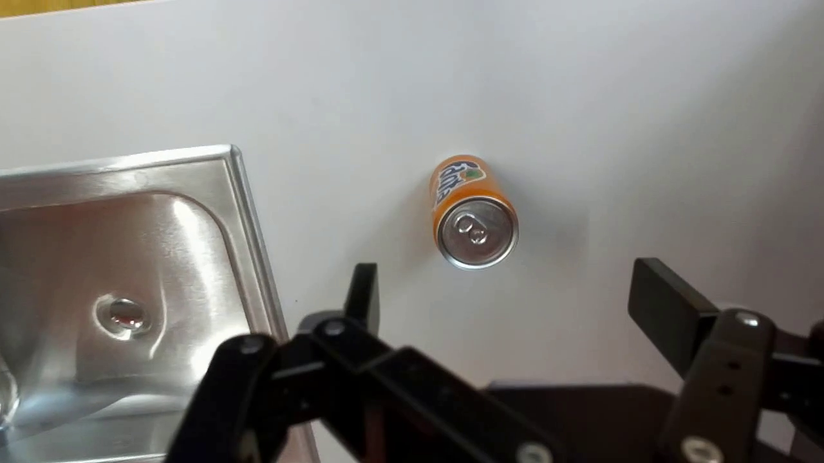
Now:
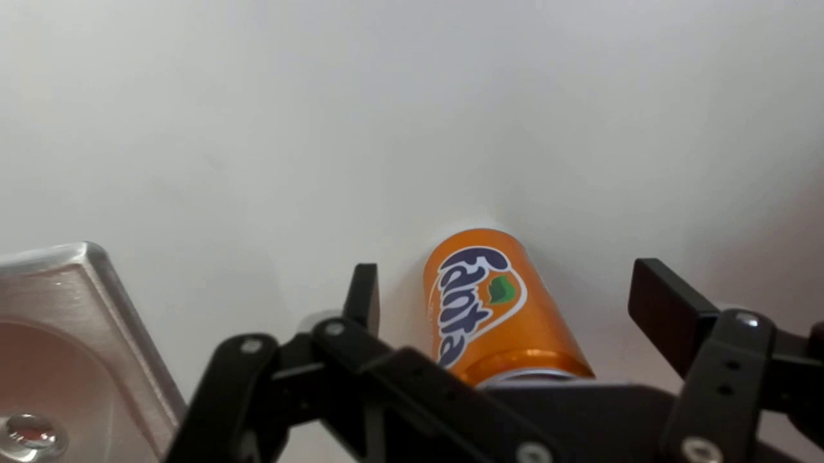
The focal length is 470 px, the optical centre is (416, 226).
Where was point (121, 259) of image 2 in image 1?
[248, 158]
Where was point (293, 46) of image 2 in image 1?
[370, 36]
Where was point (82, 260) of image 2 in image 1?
[226, 154]
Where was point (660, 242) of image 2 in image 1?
[579, 174]
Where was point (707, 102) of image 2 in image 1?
[604, 86]
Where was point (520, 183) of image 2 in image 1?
[493, 128]
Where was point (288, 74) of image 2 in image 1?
[365, 51]
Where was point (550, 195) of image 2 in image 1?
[511, 137]
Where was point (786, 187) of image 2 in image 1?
[654, 143]
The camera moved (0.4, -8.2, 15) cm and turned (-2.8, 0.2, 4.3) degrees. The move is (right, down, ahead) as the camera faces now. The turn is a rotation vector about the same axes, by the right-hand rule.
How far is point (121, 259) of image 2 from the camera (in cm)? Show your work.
In image 1: (248, 158)
Lens distortion: small
With the camera's turn undone = (248, 158) rotated by (2.8, -0.2, -4.3) degrees = (239, 147)
Parallax in x = 239 - 121 = 118 px
Pixels from centre = 239 - 416 = -177 px
Depth = (focal length * move right - pixels from centre * move ahead) / parallax = (470 * 0.4 - (-177) * 15) / 118 = (188 - (-2655)) / 118 = 2843 / 118 = 24.1 cm
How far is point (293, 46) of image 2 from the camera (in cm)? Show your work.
In image 1: (370, 36)
Lens distortion: small
With the camera's turn undone = (370, 36) rotated by (2.8, -0.2, -4.3) degrees = (352, 13)
Parallax in x = 352 - 293 = 59 px
Pixels from centre = 352 - 416 = -64 px
Depth = (focal length * move right - pixels from centre * move ahead) / parallax = (470 * 0.4 - (-64) * 15) / 59 = (188 - (-960)) / 59 = 1148 / 59 = 19.5 cm
